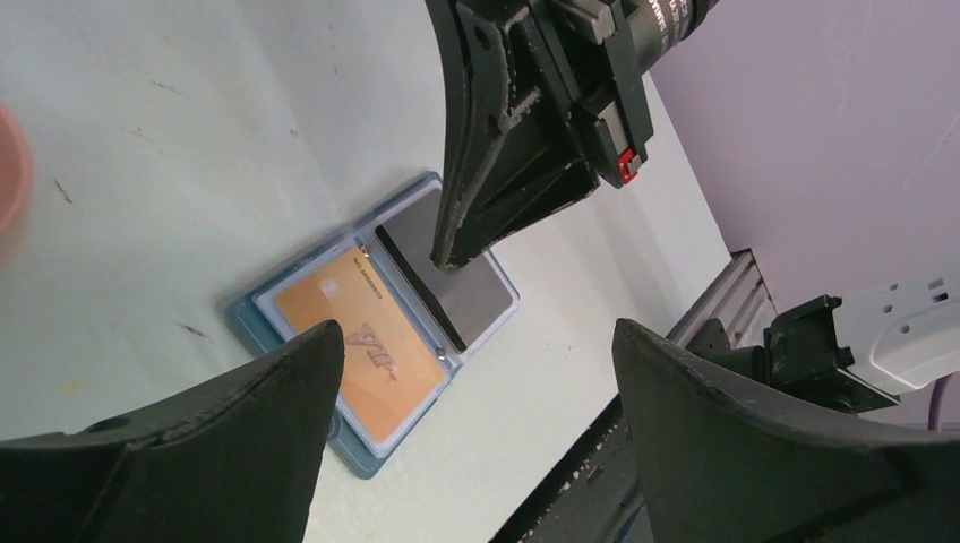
The fingertips would draw even with the tan-orange card @ (394,376) after a forward move of 3.6 centimetres.
Relative to my fingers, the tan-orange card @ (394,376) is on my left.
